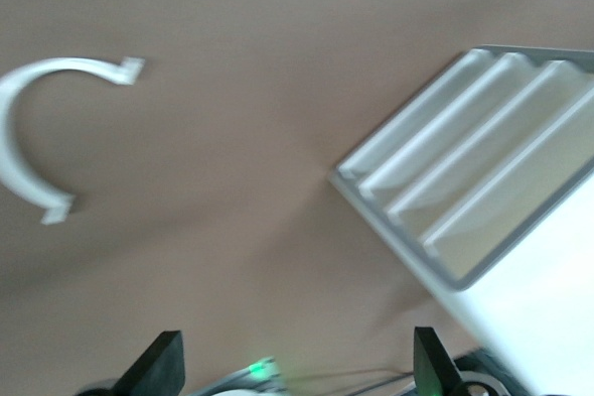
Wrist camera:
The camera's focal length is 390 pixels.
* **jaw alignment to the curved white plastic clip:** left by 30.3 centimetres, then up by 5.4 centimetres
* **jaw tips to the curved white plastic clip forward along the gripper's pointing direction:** 23.5 centimetres
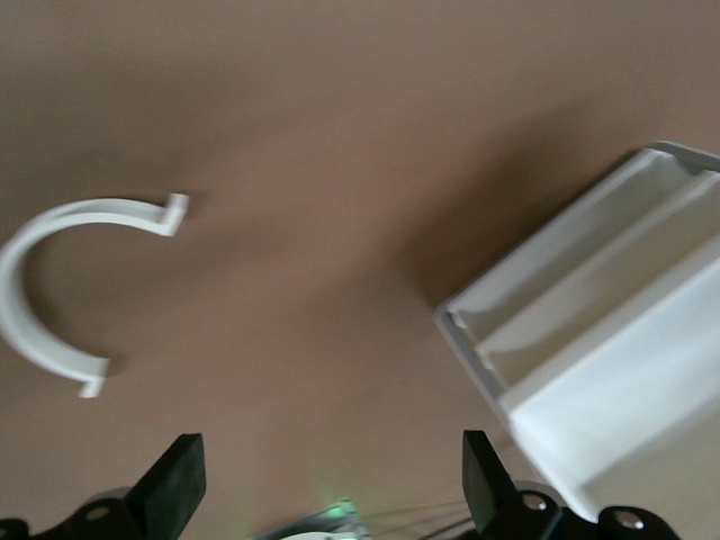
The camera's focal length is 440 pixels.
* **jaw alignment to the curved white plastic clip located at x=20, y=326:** left by 25.3 centimetres, then up by 0.8 centimetres
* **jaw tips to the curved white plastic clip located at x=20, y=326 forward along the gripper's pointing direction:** 16.8 centimetres
